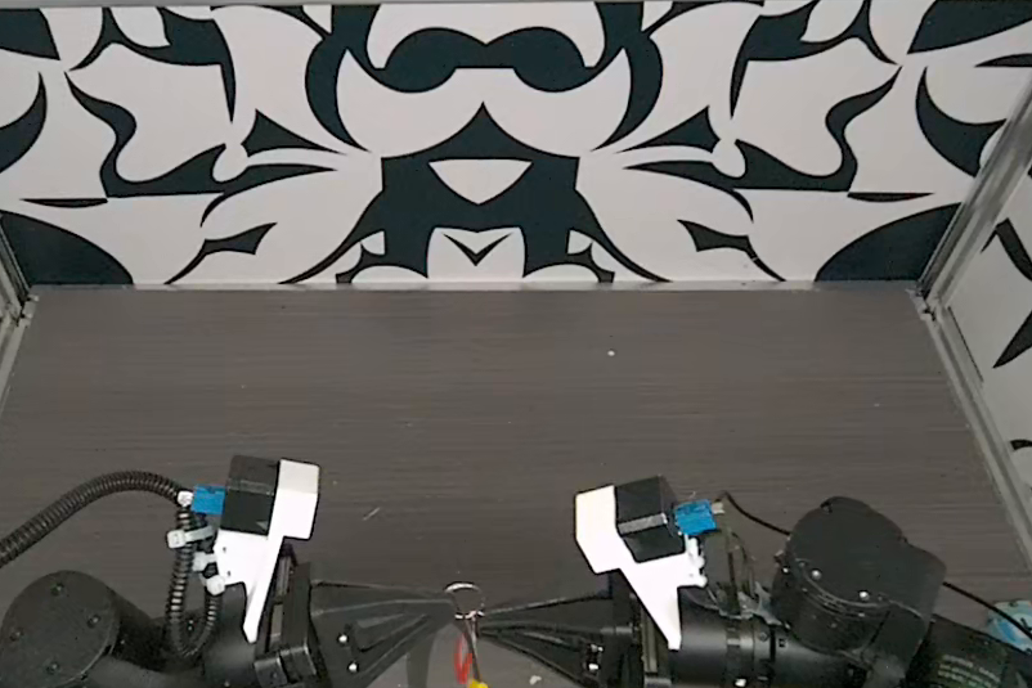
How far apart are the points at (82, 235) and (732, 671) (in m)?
0.985
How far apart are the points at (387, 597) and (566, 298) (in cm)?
78.4
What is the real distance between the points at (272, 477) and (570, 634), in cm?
17.8
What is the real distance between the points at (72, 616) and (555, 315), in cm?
85.9
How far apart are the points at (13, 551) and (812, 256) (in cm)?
108.7
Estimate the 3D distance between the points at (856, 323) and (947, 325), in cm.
14.0
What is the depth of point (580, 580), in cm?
53.2
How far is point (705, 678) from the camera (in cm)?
51.3
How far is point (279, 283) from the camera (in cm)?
126.5
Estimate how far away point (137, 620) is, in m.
0.485
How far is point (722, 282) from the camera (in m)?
1.263
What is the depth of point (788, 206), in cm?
118.9
